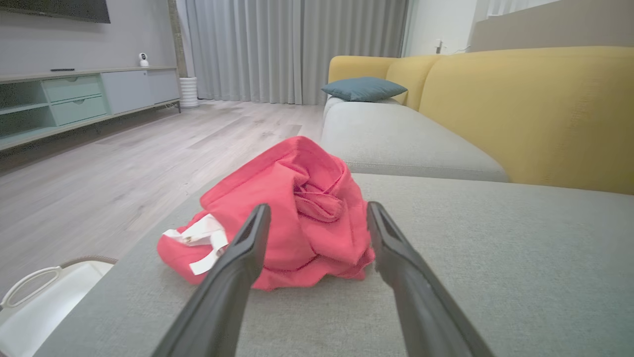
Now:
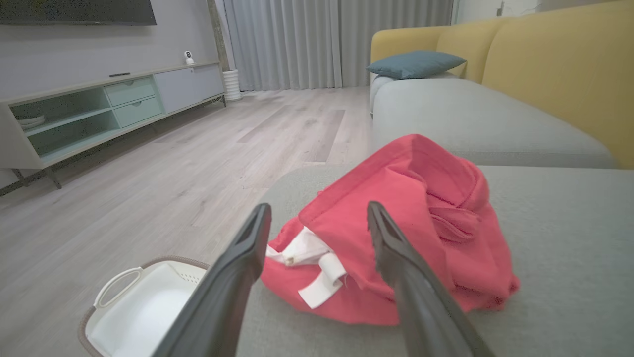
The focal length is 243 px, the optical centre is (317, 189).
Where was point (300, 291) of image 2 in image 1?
[191, 264]
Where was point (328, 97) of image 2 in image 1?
[287, 112]
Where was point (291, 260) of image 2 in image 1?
[189, 238]
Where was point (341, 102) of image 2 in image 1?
[299, 118]
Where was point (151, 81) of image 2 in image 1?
[98, 80]
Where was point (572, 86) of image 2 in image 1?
[481, 116]
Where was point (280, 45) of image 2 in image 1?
[243, 58]
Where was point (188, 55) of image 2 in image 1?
[143, 57]
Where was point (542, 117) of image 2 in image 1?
[455, 140]
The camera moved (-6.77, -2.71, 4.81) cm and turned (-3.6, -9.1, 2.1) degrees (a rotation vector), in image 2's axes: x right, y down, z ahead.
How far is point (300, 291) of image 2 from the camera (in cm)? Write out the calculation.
Same point in image 1: (191, 264)
Lens distortion: small
Corrected for the turn = (191, 264) rotated by (3.6, 9.1, -2.1) degrees = (241, 247)
Shift in x = 241 - 300 = -59 px
Pixels from centre = 241 - 317 = -76 px
Depth = (focal length · move right - pixels from centre · move ahead) / shift = (243 · (-6.77) - (-76) · 4.81) / (-59) = (-1645.11 - (-365.56)) / (-59) = -1279.55 / (-59) = 21.7 cm
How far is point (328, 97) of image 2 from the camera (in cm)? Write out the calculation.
Same point in image 1: (287, 112)
Lens distortion: small
Corrected for the turn = (287, 112) rotated by (3.6, 9.1, -2.1) degrees = (322, 96)
Shift in x = 322 - 328 = -6 px, too small to triangulate
Depth ≈ 296.1 cm
